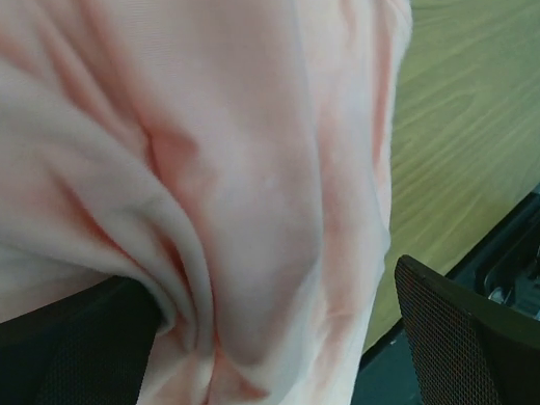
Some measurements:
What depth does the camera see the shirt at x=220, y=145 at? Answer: about 5.2 in
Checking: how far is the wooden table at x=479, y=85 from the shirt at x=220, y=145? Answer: about 7.8 in
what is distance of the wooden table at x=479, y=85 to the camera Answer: about 9.9 in
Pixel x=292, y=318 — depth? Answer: about 6.1 in
